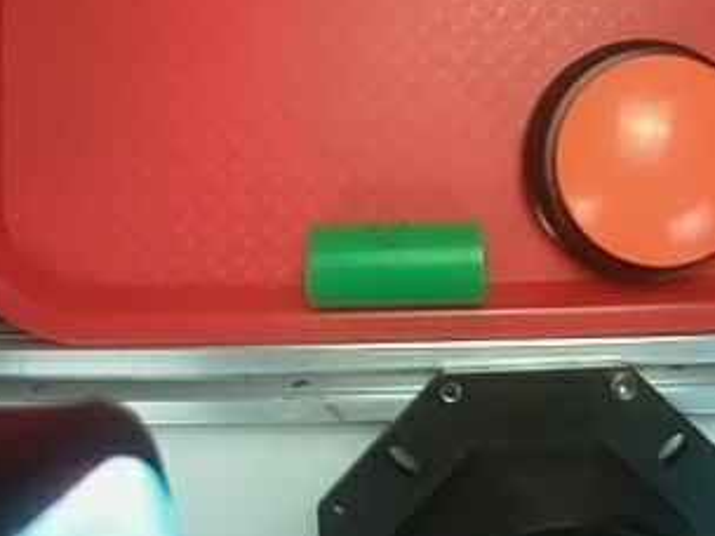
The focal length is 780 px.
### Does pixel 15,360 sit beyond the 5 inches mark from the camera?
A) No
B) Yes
B

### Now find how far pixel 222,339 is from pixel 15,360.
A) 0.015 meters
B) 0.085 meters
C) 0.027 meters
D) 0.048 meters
B

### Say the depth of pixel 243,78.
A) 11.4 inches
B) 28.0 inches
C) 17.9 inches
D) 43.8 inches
A

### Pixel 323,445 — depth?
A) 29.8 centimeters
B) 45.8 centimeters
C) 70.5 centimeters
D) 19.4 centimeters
A

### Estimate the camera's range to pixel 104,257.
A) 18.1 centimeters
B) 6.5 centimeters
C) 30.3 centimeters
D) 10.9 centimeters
C

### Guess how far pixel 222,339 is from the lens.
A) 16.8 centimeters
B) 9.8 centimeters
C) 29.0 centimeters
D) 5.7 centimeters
C

